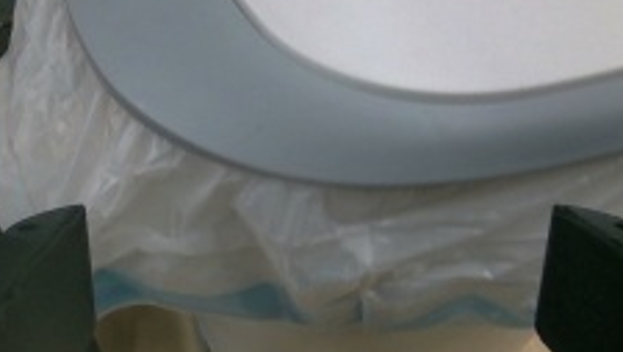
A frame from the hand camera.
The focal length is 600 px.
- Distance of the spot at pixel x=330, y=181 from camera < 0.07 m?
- No
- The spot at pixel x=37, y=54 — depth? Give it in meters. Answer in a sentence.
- Relative to the camera, the spot at pixel x=37, y=54 sits at a depth of 0.161 m.
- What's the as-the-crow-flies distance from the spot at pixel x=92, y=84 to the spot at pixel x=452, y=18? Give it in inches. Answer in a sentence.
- Taking depth into account, the spot at pixel x=92, y=84 and the spot at pixel x=452, y=18 are 3.3 in apart.
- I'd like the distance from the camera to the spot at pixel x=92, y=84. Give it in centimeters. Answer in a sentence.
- The distance from the camera to the spot at pixel x=92, y=84 is 14.1 cm.
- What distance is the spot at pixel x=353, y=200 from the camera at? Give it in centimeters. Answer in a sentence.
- From the viewpoint of this photo, the spot at pixel x=353, y=200 is 12.9 cm away.
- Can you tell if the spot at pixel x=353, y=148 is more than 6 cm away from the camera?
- Yes
